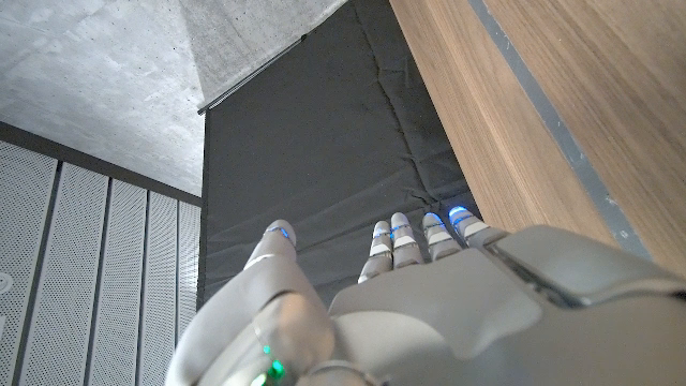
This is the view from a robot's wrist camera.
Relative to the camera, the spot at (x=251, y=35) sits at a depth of 3.0 feet.
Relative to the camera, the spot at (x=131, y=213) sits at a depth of 4.5 feet.
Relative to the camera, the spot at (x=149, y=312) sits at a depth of 4.3 feet.
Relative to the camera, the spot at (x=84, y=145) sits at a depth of 4.0 feet.
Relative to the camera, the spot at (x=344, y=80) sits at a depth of 2.5 feet.
